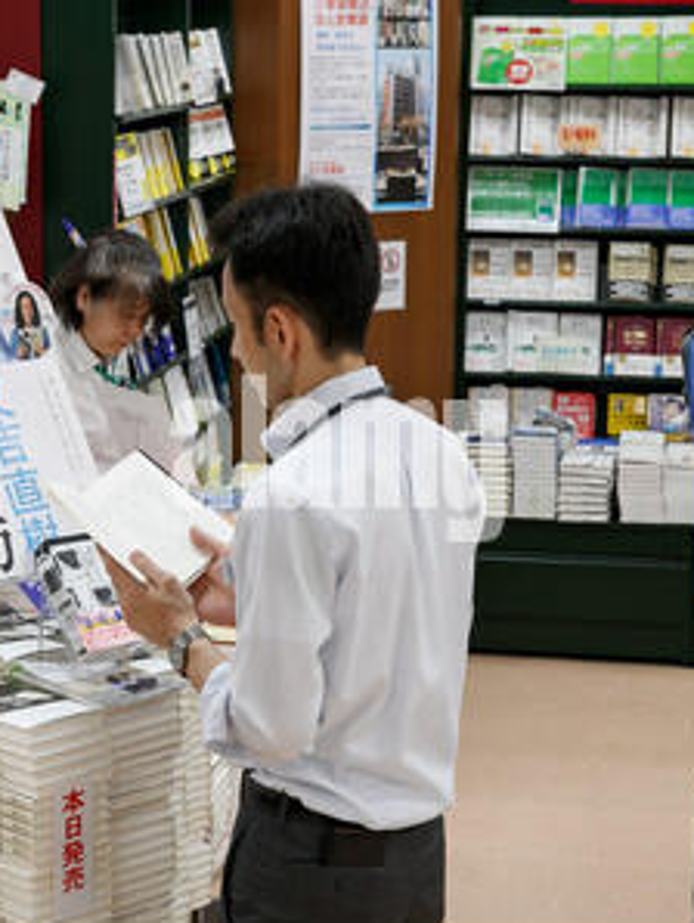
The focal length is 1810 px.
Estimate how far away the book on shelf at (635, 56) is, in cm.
727.7
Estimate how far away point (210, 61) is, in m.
6.283
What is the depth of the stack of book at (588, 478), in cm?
725.0
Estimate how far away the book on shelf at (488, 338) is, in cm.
761.3
